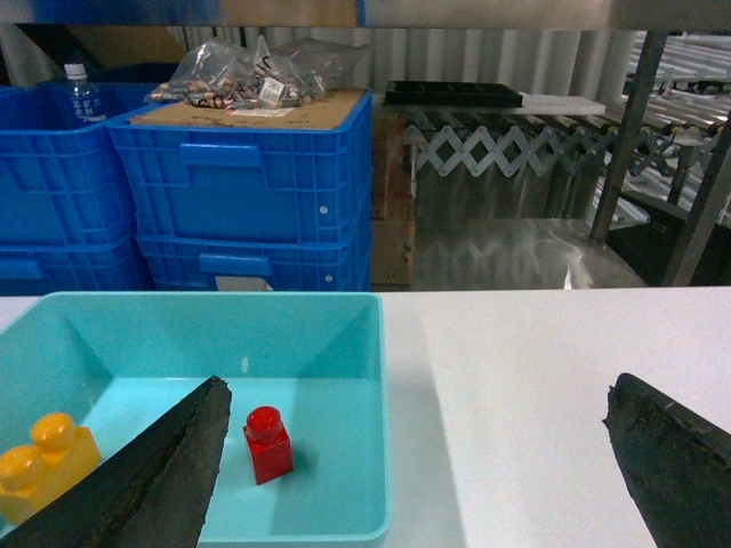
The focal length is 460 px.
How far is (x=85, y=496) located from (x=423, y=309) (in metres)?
0.540

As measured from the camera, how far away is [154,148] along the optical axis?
0.602 metres

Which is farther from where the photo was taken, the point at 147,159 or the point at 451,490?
the point at 147,159

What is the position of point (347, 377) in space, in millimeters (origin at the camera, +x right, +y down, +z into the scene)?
(-25, 95, 474)

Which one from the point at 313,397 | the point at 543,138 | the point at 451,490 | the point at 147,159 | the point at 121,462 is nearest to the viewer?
the point at 121,462

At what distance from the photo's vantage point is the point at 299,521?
342 mm

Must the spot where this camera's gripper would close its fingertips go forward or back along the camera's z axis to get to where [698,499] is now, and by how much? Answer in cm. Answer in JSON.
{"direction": "back", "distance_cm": 2.4}

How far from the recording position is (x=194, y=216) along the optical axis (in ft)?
2.123

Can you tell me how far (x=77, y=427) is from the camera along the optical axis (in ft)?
1.158

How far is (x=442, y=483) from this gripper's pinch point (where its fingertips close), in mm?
311

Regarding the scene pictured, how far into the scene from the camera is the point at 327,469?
381mm

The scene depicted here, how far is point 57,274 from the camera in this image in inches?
25.81

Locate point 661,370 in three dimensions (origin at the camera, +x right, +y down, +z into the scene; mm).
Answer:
(326, 96, 512)

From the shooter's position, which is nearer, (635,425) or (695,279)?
(635,425)

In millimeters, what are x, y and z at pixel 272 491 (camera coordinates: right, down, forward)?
(-79, 163, 363)

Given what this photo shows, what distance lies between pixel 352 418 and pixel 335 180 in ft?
1.048

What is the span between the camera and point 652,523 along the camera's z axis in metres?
0.087

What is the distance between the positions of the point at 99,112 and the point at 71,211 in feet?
1.226

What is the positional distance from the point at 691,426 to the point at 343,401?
38.3 cm

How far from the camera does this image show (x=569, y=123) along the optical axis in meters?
1.528

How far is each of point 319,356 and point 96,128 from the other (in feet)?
1.393

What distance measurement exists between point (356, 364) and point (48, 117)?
88.4cm

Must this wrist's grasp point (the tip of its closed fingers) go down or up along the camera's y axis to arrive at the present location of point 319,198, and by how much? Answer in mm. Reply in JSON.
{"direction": "up", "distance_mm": 140}

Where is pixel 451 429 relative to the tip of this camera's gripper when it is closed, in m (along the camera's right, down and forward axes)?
(0.065, 0.111, 0.322)

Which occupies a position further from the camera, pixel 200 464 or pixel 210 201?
pixel 210 201

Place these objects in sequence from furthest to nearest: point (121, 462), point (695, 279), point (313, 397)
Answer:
point (695, 279) → point (313, 397) → point (121, 462)

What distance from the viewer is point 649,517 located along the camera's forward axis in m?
0.088
